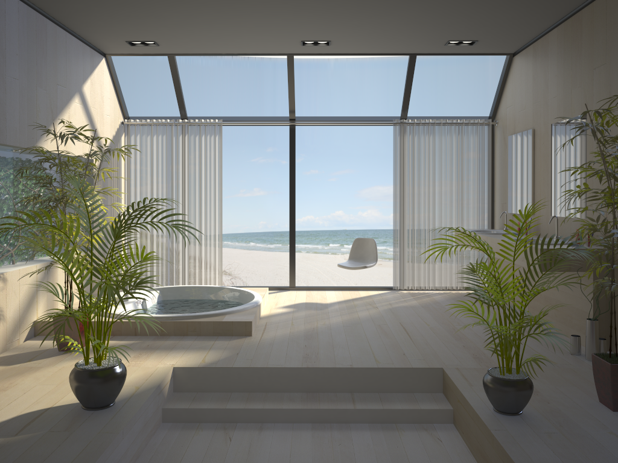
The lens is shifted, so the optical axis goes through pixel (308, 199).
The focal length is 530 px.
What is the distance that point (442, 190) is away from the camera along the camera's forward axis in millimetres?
6465

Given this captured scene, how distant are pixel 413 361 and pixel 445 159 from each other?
10.8ft

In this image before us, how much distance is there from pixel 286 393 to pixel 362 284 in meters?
13.4

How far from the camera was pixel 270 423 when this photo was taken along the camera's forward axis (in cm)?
336

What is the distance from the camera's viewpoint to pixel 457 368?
3611 mm

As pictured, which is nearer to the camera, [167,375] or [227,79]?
[167,375]

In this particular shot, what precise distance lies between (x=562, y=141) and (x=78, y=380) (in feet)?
14.0

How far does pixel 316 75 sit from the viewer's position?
16.9 m

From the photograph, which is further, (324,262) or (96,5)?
(324,262)

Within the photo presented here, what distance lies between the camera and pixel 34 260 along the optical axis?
4.54 metres

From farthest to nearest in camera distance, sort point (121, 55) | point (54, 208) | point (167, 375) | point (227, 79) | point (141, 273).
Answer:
1. point (227, 79)
2. point (121, 55)
3. point (54, 208)
4. point (167, 375)
5. point (141, 273)

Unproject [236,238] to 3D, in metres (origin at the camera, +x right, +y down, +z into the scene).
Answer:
(-2.25, 1.21, 16.63)

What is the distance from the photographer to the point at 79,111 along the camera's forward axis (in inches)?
209

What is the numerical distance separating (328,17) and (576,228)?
9.24 ft

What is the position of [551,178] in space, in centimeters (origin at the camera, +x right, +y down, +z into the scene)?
(228, -20, 502)

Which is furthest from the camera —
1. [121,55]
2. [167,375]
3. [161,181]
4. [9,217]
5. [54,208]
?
[161,181]

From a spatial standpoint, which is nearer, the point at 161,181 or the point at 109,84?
the point at 109,84

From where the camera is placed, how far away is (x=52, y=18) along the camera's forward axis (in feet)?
15.6

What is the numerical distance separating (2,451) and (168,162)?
14.5 ft

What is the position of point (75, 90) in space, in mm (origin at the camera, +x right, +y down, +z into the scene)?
(-2286, -1067, 5236)

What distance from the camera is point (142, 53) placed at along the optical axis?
5.93 meters

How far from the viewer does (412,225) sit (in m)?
6.54

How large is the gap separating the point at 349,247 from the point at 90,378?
46.8 feet
